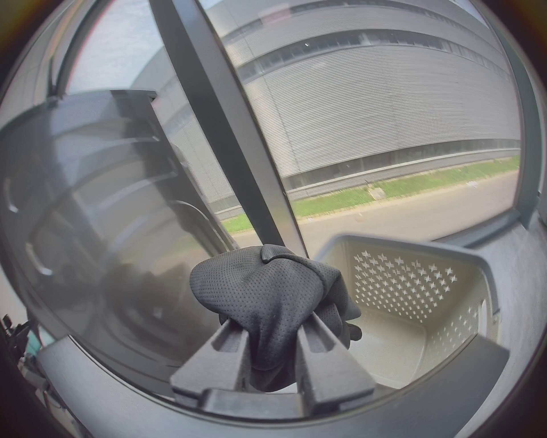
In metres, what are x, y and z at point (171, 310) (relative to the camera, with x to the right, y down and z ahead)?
(-0.175, 0.156, 0.199)

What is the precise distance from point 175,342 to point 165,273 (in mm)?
125

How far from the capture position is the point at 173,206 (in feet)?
0.870

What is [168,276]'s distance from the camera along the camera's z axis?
21.7cm

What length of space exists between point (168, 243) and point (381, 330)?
2.050ft

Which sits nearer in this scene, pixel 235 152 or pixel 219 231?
pixel 235 152

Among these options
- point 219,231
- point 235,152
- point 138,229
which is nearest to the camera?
point 138,229

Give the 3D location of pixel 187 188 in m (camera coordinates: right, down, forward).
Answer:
(-0.201, -0.073, 0.314)

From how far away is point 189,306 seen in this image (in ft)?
0.772

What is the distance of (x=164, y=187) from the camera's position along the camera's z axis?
0.252 metres

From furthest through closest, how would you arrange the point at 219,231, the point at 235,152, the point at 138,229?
the point at 219,231, the point at 235,152, the point at 138,229

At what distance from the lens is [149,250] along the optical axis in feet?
0.650

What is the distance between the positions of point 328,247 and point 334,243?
0.017 metres

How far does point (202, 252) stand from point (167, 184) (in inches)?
6.45

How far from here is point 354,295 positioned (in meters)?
0.371

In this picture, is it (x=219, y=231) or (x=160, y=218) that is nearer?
(x=160, y=218)

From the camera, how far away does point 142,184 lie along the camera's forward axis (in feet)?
0.673

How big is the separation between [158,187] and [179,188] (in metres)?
0.054

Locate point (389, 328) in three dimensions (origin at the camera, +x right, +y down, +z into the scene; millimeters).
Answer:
(369, 345, 325)

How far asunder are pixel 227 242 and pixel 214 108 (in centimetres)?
33.2

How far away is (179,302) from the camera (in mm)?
220

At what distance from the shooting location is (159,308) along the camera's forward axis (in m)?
0.181

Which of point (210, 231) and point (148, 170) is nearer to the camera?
point (148, 170)
